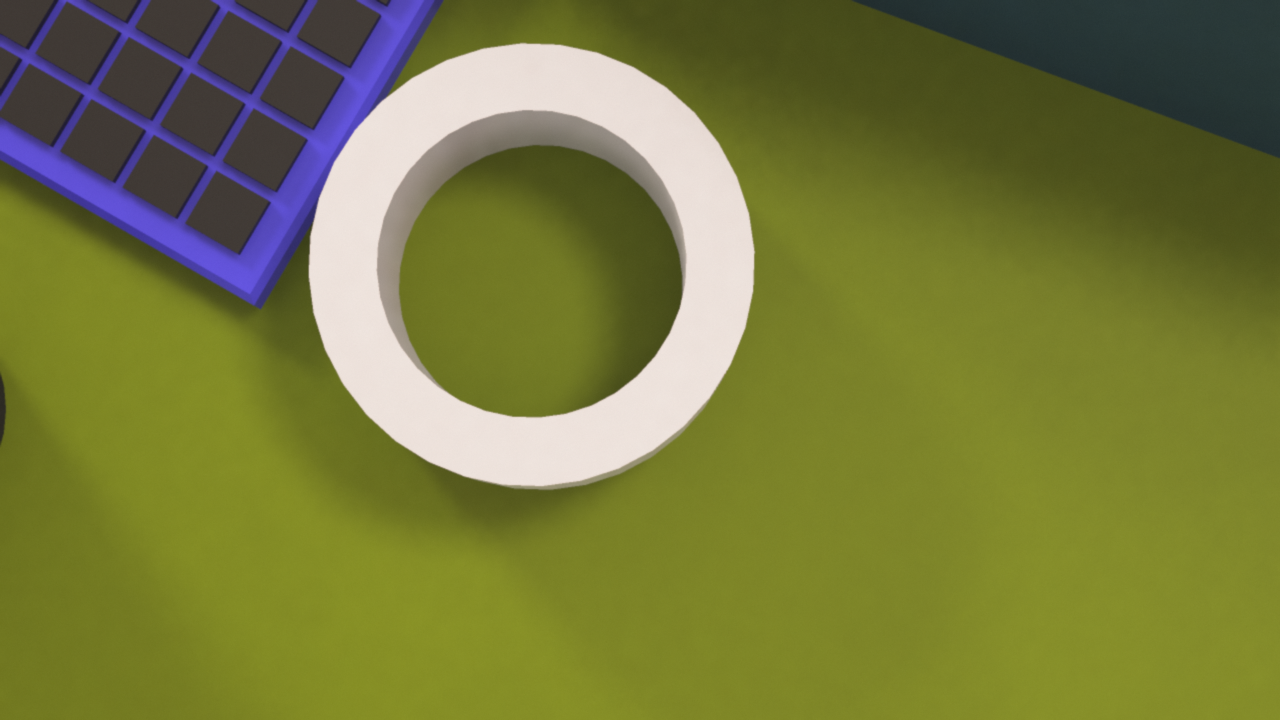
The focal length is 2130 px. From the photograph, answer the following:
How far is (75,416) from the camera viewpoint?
1.858 ft

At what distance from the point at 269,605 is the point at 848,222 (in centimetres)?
18.5

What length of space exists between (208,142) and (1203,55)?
0.827ft

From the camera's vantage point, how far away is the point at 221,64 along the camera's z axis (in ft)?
1.826

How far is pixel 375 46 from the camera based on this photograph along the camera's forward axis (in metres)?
0.560

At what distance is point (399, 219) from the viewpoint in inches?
21.47

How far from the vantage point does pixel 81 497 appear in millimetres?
565

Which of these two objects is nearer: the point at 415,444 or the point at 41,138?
the point at 415,444

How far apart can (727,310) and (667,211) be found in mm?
44

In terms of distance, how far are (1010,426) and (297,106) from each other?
0.676 ft

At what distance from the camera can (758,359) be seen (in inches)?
22.34

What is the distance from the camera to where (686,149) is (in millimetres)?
523

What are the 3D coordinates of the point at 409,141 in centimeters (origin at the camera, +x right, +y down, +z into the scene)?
(-5.7, -5.4, 52.4)

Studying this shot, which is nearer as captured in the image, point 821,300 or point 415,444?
point 415,444

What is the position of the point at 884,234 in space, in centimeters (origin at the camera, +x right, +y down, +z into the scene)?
(6.6, -3.4, 57.0)

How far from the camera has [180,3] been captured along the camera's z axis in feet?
1.830

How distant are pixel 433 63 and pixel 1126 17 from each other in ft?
0.606

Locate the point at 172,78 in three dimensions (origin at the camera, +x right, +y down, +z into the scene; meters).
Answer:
(-0.122, -0.074, 0.556)

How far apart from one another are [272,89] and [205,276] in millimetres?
52

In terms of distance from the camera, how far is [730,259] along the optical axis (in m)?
0.521

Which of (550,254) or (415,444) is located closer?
(415,444)
